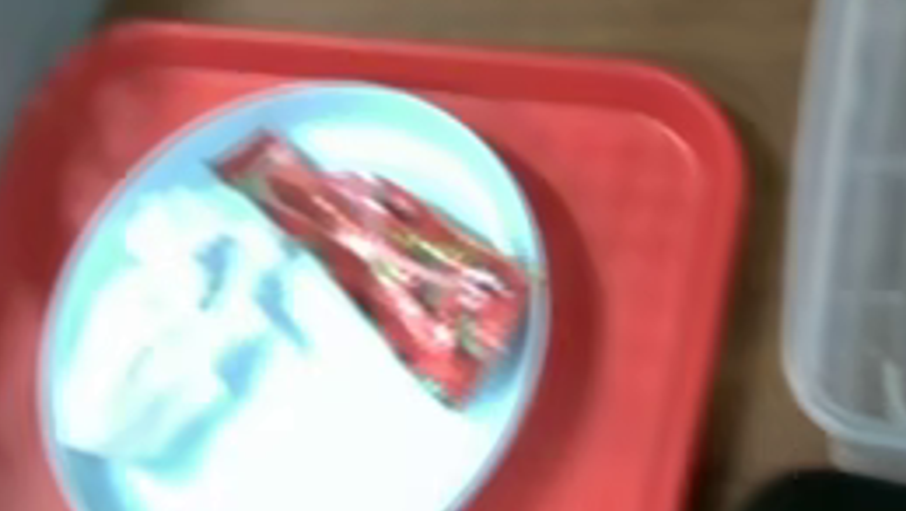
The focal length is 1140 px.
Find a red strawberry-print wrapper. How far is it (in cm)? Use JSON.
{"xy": [428, 281], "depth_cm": 38.3}
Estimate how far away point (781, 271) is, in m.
0.368
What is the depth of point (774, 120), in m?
0.390
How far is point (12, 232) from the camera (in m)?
0.451
